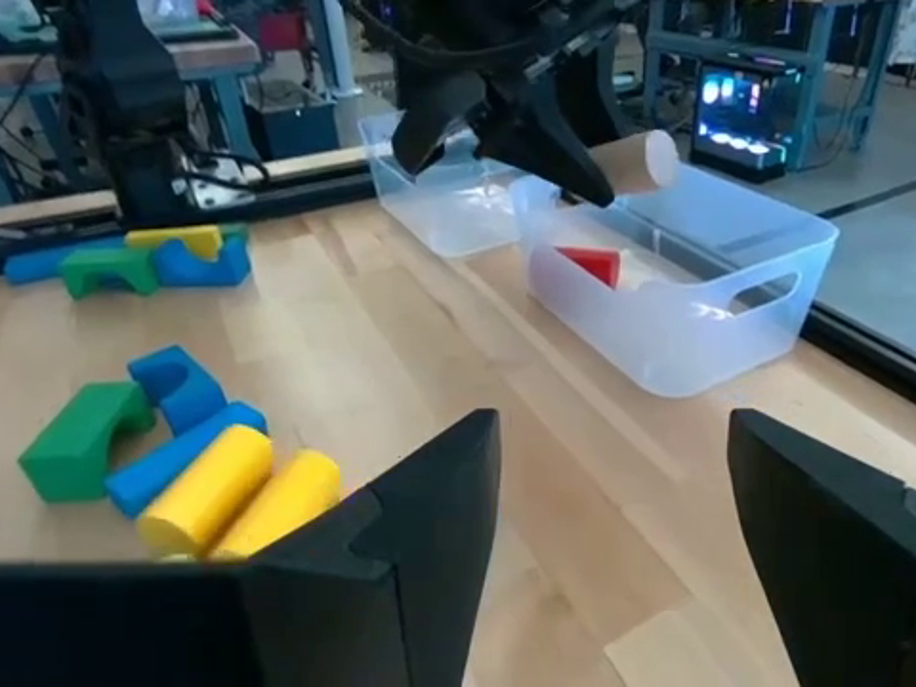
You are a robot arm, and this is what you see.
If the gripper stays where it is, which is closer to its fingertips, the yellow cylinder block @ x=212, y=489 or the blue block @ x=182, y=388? the yellow cylinder block
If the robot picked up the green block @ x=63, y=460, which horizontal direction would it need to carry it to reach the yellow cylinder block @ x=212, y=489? right
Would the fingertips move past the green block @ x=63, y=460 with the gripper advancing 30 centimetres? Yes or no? yes
